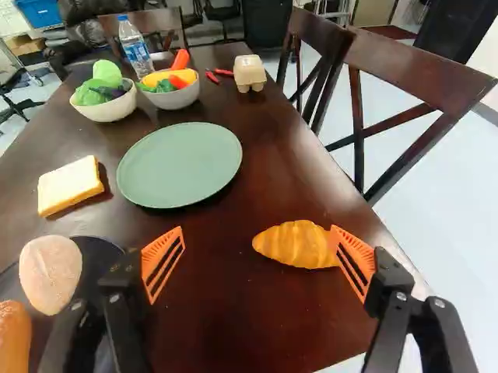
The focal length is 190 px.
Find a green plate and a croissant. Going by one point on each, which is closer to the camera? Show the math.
Green plate: at (182, 162), depth ≈ 39.1 cm
Croissant: at (296, 244), depth ≈ 24.2 cm
Compare the depths: 24.2 < 39.1
Closer to the camera: croissant
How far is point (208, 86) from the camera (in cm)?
63.0
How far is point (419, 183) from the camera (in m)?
1.288
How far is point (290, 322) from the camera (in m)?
0.225
